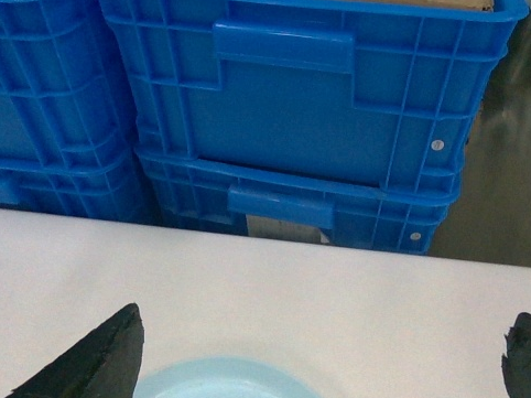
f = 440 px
How far must I translate sideways so my jaws align with the crate at pixel column 357, row 93? Give it in centimetres.
Answer: 4.4 to the right
Report the distance the crate at pixel column 357, row 93 lies ahead of the fingertips along the gripper's heading. Give it in centimetres. Leave out the unit.
Answer: 27.2
